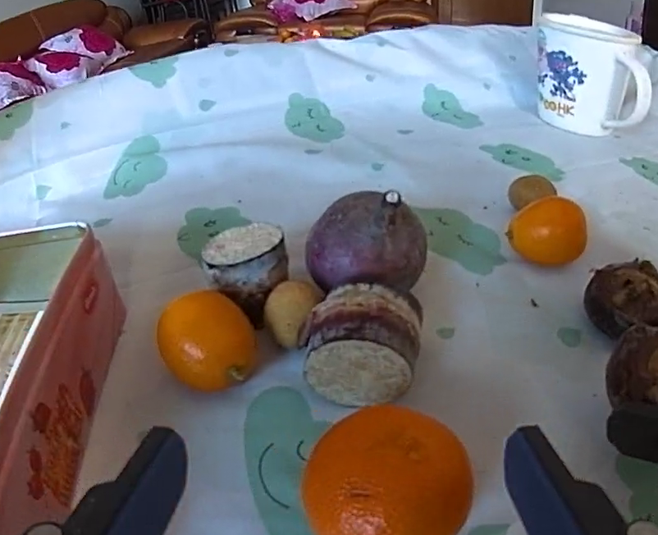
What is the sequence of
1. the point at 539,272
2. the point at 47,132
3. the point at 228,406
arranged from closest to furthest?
the point at 228,406
the point at 539,272
the point at 47,132

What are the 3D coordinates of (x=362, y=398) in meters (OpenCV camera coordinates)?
(0.011, 0.046, 0.171)

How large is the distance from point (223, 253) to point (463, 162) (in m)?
0.197

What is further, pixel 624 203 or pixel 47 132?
pixel 47 132

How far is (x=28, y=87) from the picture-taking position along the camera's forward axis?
1.934 m

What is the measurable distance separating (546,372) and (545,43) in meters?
0.315

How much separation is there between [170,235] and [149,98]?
0.166 m

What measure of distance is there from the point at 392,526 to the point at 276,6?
3663 mm

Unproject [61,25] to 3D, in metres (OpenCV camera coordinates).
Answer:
(-1.679, -1.546, 2.576)

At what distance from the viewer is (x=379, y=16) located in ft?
10.141

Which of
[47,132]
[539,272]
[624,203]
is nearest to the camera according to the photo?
[539,272]

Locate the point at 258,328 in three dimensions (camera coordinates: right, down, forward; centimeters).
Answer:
(-2.9, 2.5, 20.4)

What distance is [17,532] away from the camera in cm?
10.9

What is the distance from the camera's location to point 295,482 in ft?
0.492

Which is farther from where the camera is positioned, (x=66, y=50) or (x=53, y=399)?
(x=66, y=50)

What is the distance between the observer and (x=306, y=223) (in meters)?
0.277

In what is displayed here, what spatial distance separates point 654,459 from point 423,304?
0.394ft

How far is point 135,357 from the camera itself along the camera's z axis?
200 mm

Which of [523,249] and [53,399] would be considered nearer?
[53,399]

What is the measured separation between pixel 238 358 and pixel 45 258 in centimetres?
11.4

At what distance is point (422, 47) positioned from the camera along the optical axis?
43.8 centimetres

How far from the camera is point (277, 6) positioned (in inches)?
125.64

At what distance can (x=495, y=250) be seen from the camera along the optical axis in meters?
0.246
